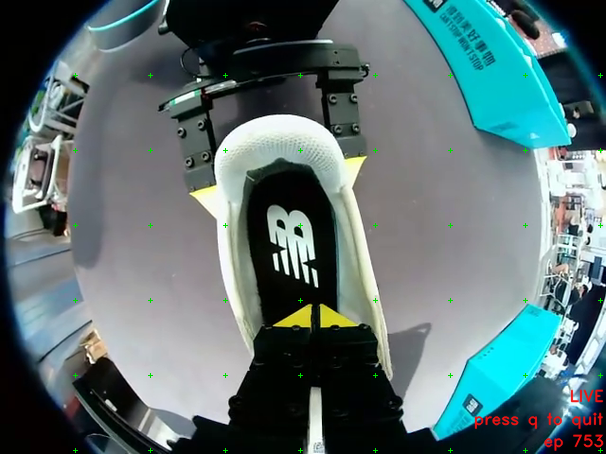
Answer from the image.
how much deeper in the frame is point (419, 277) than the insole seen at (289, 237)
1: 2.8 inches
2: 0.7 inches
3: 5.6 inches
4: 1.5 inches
1
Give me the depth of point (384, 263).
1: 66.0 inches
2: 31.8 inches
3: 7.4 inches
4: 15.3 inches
3
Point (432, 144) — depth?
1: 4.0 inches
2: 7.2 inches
2
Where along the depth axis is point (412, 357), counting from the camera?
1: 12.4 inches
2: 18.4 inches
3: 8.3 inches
3
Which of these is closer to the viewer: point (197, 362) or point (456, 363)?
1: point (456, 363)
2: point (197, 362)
2
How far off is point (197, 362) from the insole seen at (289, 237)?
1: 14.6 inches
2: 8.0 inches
2
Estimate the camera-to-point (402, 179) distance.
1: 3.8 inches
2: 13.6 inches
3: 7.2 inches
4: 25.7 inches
3
